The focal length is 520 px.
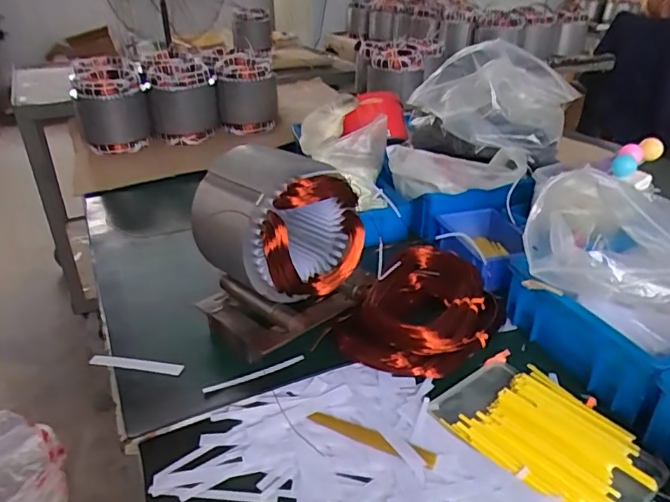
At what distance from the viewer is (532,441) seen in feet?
1.555

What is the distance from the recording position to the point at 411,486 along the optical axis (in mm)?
440

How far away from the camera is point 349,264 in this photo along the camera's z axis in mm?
578

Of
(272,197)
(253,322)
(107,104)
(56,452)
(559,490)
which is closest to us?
(559,490)

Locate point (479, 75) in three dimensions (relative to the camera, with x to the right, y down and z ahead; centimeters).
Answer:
(21.7, -26.4, 78.6)

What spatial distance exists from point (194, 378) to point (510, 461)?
1.050 ft

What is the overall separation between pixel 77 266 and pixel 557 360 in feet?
5.602

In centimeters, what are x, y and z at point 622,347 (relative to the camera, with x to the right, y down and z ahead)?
(27.2, 9.1, 49.3)

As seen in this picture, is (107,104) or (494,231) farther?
(107,104)

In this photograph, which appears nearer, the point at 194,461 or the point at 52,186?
the point at 194,461

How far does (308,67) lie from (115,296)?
1396 millimetres

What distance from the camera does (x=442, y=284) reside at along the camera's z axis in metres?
0.658

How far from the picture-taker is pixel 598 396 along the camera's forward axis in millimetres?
525

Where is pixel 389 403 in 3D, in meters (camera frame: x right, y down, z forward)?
(0.055, 0.153, 0.522)

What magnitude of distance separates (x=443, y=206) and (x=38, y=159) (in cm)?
133.1

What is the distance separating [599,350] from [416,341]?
178mm

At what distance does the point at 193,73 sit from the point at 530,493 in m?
1.109

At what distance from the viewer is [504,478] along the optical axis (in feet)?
1.455

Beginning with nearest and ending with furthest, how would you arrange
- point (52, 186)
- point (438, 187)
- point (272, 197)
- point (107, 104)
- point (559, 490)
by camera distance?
point (559, 490) < point (272, 197) < point (438, 187) < point (107, 104) < point (52, 186)

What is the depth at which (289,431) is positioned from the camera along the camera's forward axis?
0.494 m

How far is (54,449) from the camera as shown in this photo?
51.02 inches

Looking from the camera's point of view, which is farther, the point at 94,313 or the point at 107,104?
the point at 94,313

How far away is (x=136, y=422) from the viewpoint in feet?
1.623
